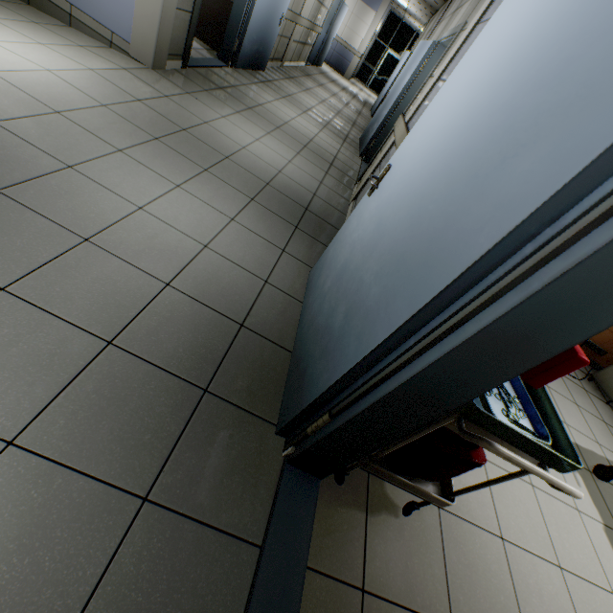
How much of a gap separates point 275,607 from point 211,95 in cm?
525

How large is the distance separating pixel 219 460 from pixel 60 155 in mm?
2245

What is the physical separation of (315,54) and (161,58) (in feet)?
33.8

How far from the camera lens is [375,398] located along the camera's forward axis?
3.47ft

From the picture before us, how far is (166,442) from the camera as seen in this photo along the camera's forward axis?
1.31m

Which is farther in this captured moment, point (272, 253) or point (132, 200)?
point (272, 253)

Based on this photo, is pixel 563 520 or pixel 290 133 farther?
pixel 290 133

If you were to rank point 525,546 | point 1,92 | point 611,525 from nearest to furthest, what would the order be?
point 525,546
point 1,92
point 611,525

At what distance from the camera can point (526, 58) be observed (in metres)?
1.02

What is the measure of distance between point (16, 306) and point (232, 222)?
1551mm

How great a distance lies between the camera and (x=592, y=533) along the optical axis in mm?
2332

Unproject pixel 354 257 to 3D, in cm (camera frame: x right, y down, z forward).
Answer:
(27, -27, 169)

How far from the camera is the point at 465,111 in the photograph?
4.16 feet

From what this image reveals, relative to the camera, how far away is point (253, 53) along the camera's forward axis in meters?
5.93

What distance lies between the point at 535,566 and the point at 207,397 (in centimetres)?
223

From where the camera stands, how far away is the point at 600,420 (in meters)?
3.81

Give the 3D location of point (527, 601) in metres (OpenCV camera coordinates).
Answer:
(1.22, 1.62, 1.69)

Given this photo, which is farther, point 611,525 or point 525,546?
point 611,525

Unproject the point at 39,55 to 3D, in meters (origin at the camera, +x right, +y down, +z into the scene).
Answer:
(-2.44, -2.30, 2.80)

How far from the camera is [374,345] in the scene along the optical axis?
1.05m

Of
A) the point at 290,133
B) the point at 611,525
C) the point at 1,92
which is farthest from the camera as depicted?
the point at 290,133

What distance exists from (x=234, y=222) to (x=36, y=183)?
1254mm

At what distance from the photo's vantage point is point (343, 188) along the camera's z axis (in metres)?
4.54
